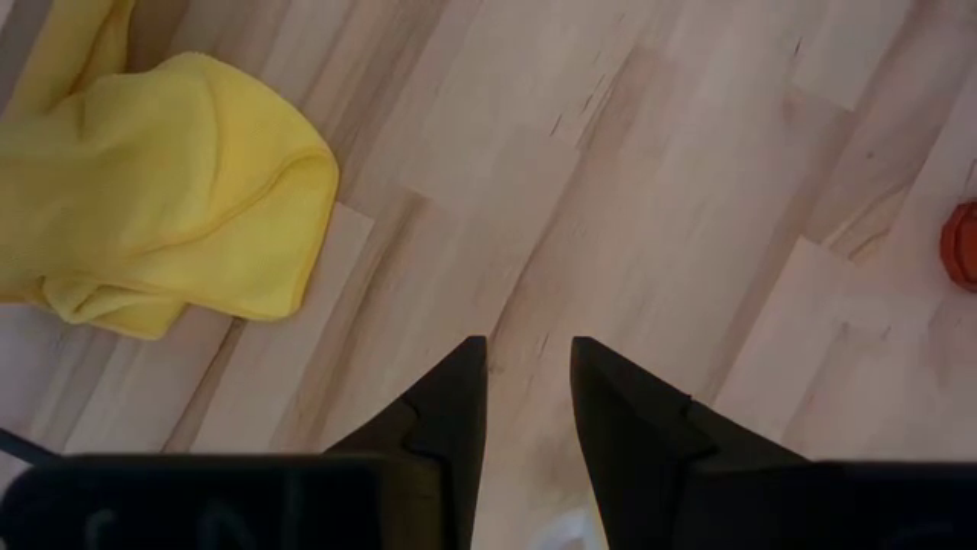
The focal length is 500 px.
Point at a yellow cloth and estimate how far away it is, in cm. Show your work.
Location: (171, 173)
Endpoints: (110, 327), (205, 56)
Size in pixels = sqrt((205 - 110)^2 + (327 - 56)^2) = 287 px
Physical size ≈ 16.3 cm
Depth = focal length * physical size / size in pixels = 500 * 16.3 / 287 = 28.4 cm
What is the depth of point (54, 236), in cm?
26.5
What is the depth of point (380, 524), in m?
0.036
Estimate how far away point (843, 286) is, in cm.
29.4
